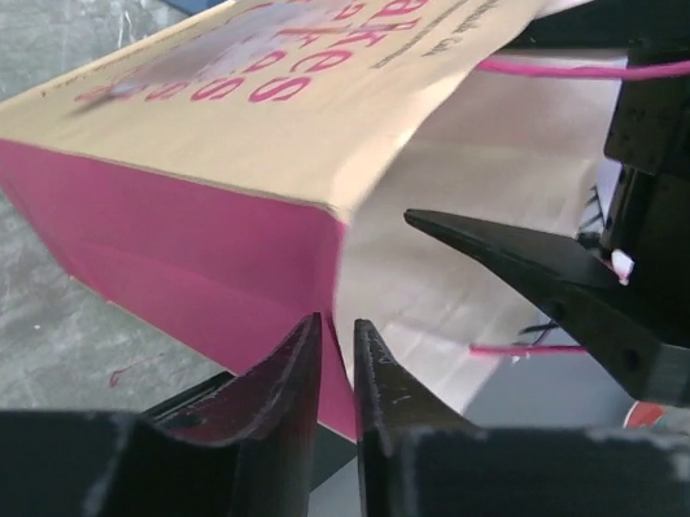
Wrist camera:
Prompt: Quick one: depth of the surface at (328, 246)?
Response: roughly 12.5 cm

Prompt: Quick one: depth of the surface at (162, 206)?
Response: roughly 16.8 cm

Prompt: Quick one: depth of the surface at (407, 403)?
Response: roughly 8.3 cm

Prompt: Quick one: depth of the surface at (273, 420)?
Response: roughly 7.5 cm

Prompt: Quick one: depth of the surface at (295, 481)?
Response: roughly 9.5 cm

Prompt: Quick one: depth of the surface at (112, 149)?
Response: roughly 18.1 cm

